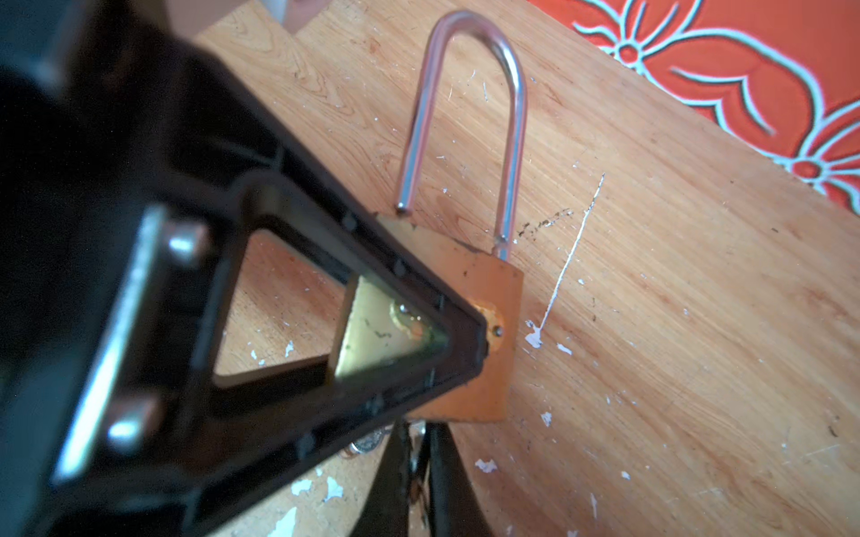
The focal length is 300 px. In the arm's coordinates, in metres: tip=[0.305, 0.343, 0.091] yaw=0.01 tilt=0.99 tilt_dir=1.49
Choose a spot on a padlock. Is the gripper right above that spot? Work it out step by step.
Padlock: at (491, 385)
Where the gripper would land: (396, 435)
Offset right in the picture ≈ 0.020 m
Offset up in the picture ≈ 0.010 m
Picture right, in the arm's axes = (cos(yaw), sin(yaw)) = (cos(0.01), sin(0.01)) = (1.000, 0.010)
Picture up, in the arm's axes = (-sin(yaw), cos(yaw)) = (-0.010, 1.000)
Move = offset right · picture right + offset up · picture up = 0.020 · (1.000, 0.010) + 0.010 · (-0.010, 1.000) = (0.020, 0.010) m
Target = tip + move = (0.305, 0.343) + (0.020, 0.010) = (0.325, 0.353) m
Length of the move = √(0.020² + 0.010²) = 0.022 m
Lined up (within 0.02 m)? 0.022 ≥ 0.02, so no
